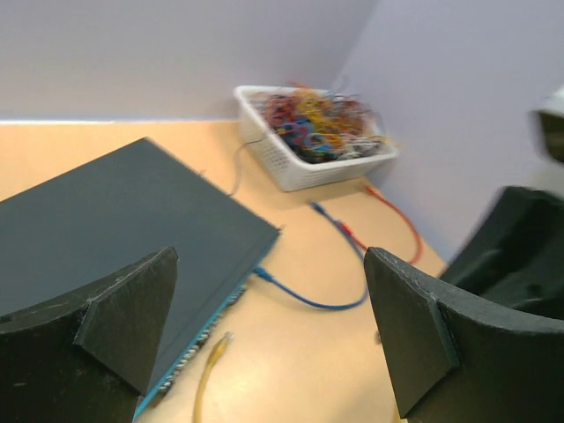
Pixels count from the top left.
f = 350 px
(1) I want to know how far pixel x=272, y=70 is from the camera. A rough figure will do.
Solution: 78 cm.
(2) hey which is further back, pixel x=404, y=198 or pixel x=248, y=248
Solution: Pixel x=404, y=198.
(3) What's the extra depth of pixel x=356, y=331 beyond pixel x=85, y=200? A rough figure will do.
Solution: 9 cm.
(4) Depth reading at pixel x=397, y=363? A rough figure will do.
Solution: 11 cm.
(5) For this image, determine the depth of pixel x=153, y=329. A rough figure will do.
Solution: 12 cm.
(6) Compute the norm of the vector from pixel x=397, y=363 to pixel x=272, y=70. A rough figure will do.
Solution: 78 cm.
